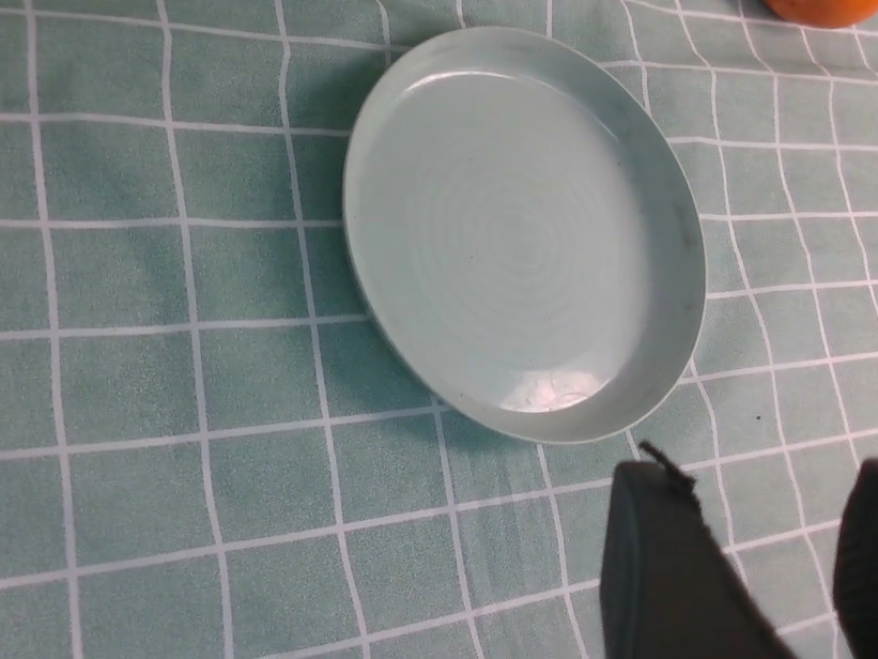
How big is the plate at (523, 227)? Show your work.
Physical span: about 18.8 cm
Opposite edges: (422, 44), (624, 428)
Apparent span = sqrt((624 - 422)^2 + (428 - 44)^2) = 434 px
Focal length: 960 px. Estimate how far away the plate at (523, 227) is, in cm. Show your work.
Depth = focal length * physical span / apparent span = 960 * 18.8 / 434 = 41.6 cm
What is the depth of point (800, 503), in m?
0.484
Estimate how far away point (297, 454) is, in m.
0.356
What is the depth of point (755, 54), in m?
0.565
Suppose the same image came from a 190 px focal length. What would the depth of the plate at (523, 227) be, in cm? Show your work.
Depth = focal length * physical span / apparent span = 190 * 18.8 / 434 = 8.2 cm
